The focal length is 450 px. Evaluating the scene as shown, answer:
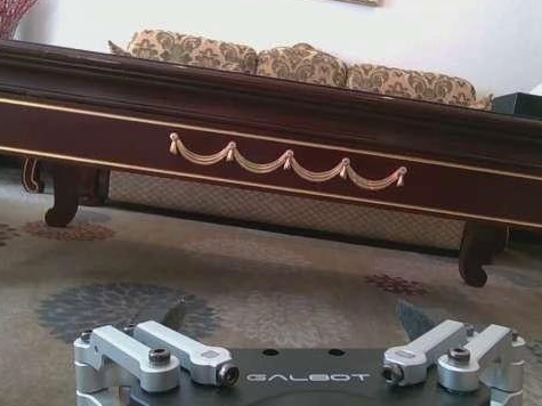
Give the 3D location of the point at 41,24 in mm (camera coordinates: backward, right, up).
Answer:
(-2822, -1456, 1134)

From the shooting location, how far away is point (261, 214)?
201.4cm

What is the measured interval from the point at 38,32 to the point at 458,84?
2.598 meters

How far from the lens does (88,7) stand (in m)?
2.806

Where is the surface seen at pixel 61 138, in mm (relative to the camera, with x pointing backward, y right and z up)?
(-848, -400, 123)

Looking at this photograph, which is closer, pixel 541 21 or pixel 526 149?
pixel 526 149

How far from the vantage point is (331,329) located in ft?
3.299

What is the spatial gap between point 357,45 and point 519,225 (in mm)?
2223

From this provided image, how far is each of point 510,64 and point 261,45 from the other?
1585 millimetres

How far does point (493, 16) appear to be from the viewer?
2.793 metres

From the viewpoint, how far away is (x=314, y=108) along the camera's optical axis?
2.704 feet

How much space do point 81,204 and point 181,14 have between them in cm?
147.6

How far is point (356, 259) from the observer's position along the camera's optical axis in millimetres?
1759

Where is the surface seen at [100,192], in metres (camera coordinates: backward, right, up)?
(-2.013, -0.768, 0.049)

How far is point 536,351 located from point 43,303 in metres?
1.113

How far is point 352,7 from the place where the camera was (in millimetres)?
2798

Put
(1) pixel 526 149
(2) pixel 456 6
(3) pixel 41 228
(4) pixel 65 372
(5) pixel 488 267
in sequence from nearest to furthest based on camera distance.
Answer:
(4) pixel 65 372, (1) pixel 526 149, (3) pixel 41 228, (5) pixel 488 267, (2) pixel 456 6

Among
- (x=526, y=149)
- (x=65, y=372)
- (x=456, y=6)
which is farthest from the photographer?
(x=456, y=6)

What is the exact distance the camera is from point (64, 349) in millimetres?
748

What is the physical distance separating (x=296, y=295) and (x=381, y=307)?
0.237m

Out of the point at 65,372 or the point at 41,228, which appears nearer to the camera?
the point at 65,372

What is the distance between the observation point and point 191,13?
2.809m

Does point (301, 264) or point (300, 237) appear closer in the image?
point (301, 264)
